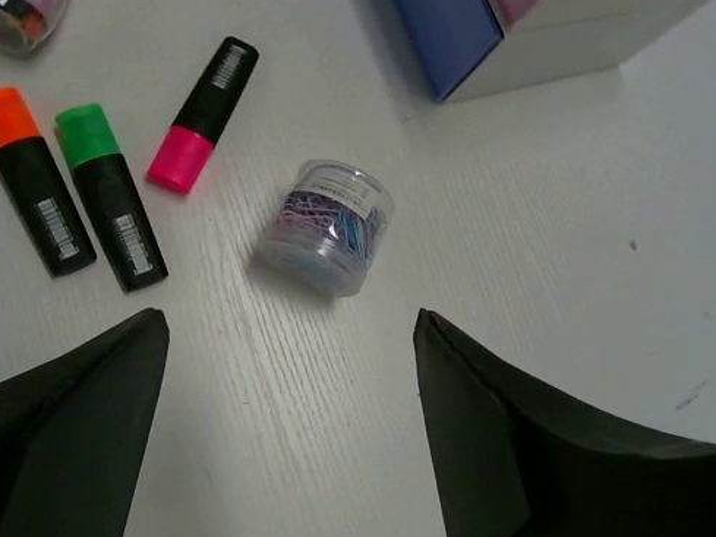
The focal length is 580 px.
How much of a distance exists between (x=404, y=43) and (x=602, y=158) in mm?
168

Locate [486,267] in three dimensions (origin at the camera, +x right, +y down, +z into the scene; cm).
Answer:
(8.3, -0.1, 37.8)

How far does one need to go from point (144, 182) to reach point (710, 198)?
417 millimetres

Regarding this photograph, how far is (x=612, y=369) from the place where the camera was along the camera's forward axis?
15.40 inches

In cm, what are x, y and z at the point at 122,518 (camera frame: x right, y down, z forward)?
(-4.9, 5.2, 11.5)

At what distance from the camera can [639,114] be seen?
455 millimetres

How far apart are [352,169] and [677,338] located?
0.893 feet

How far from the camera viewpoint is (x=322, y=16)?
1.255ft

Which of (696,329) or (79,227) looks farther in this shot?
(696,329)

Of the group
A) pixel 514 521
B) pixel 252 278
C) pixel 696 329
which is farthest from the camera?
pixel 696 329

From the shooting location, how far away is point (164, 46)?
341 mm

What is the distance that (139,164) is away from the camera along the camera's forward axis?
0.319 meters

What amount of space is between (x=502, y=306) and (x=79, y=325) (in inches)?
9.95

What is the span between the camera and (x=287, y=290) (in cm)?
33.1

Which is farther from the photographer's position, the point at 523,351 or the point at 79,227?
the point at 523,351

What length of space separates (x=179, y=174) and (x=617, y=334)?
0.303 m

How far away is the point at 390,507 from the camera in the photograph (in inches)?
12.68

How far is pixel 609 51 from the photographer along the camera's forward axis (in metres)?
0.414

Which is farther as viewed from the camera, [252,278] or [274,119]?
[274,119]

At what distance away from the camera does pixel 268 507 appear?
30.1 centimetres

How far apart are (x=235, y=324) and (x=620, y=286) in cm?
26.7

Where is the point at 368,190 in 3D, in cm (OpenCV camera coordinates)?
(0.5, -4.0, 29.8)

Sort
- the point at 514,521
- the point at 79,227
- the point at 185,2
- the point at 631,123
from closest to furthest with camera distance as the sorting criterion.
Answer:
the point at 514,521 → the point at 79,227 → the point at 185,2 → the point at 631,123
